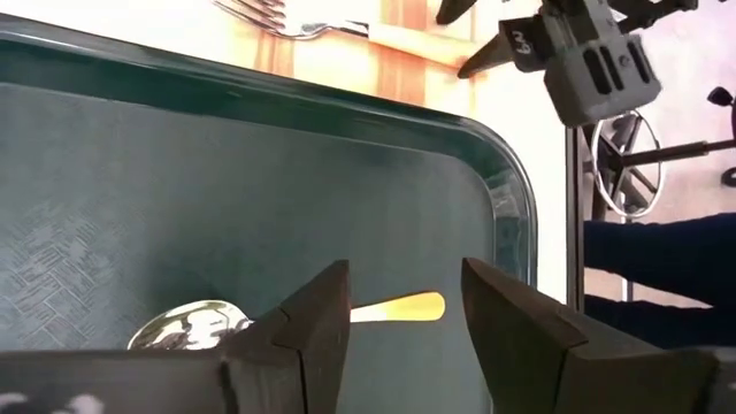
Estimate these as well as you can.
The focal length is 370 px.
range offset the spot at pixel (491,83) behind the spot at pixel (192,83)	4.0 inches.
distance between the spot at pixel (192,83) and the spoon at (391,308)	6.4 inches.
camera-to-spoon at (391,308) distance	9.0 inches.
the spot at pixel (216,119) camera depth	7.5 inches.
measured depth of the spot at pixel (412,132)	9.4 inches.
